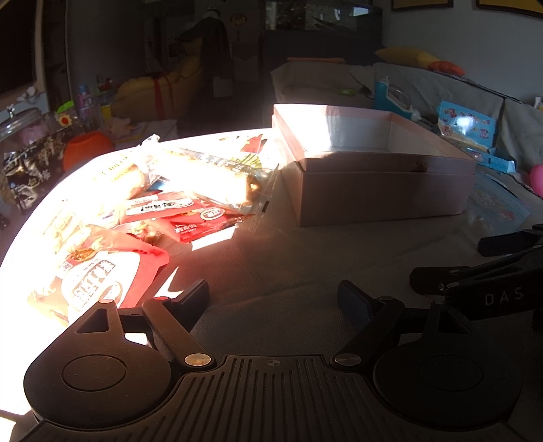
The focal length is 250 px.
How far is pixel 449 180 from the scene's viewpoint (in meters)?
0.194

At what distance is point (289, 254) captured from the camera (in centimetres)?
18.0

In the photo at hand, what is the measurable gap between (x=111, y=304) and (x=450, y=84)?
135.3 centimetres

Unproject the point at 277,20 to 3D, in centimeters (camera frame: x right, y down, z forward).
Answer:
(4.0, -149.7, 145.6)

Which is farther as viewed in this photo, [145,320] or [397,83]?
[397,83]

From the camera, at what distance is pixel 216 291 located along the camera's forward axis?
0.152 m

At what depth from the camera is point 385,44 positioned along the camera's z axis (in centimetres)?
148.6

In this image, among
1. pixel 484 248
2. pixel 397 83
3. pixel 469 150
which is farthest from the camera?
pixel 397 83

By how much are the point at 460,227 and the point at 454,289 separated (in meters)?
0.146

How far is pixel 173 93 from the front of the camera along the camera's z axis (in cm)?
150.8

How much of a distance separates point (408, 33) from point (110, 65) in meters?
3.671

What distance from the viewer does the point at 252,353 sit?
0.119 meters

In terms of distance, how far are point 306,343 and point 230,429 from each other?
0.311 feet

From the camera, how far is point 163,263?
148 millimetres

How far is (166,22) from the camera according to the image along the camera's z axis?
11.925 feet

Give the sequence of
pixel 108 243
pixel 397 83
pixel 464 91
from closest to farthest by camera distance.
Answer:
pixel 108 243, pixel 464 91, pixel 397 83

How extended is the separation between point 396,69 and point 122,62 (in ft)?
12.665

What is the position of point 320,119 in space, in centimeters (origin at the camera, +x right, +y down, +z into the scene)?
(7.1, -14.6, 34.2)

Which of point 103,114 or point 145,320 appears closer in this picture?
point 145,320

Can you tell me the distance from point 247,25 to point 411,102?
14.004 ft

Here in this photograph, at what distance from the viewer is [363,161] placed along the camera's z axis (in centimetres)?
17.8

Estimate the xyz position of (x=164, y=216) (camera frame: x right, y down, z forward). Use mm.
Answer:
(-77, -3, 172)

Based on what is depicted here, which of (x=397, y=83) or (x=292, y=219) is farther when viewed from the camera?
(x=397, y=83)
